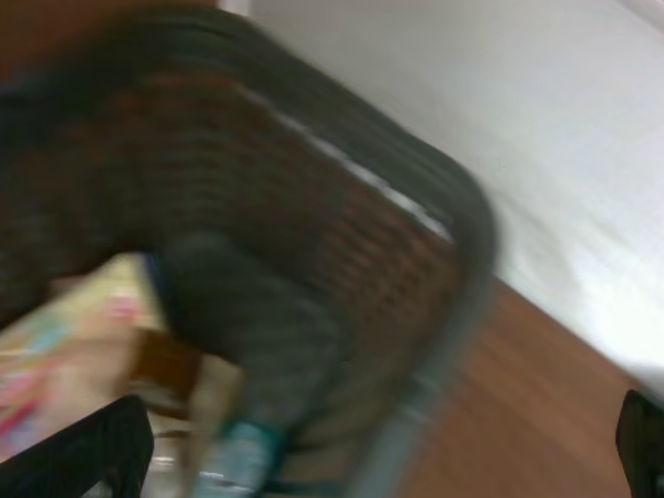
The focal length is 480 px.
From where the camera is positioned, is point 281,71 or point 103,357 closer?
point 281,71

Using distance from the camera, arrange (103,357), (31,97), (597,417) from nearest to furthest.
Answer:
(31,97) → (103,357) → (597,417)

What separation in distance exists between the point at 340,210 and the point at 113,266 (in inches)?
7.43

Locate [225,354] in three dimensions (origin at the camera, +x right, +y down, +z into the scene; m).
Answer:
(-0.104, 0.105, 0.489)

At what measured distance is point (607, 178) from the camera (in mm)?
461

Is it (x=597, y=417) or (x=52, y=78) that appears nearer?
(x=52, y=78)

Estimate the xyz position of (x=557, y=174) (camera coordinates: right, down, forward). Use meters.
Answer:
(0.245, -0.081, 0.493)

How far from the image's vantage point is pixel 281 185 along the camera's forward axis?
0.432 meters

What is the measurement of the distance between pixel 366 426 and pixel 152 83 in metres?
0.285

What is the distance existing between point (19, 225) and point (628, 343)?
677mm

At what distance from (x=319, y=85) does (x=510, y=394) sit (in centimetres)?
43.5

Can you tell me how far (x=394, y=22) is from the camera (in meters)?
0.493

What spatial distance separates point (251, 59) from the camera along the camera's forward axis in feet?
1.161

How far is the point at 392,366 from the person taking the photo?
0.324 m

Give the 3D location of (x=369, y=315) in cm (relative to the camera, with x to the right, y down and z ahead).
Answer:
(3.8, 6.6, 47.3)

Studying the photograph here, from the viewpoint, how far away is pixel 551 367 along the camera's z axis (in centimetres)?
59.7

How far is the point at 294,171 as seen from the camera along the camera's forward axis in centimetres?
41.0

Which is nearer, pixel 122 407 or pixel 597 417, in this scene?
pixel 122 407

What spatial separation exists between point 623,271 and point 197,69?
1.629 feet

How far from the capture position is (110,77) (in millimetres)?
343

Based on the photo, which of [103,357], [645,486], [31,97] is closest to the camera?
[645,486]

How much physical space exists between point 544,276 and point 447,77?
297 mm

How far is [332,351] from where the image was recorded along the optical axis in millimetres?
511
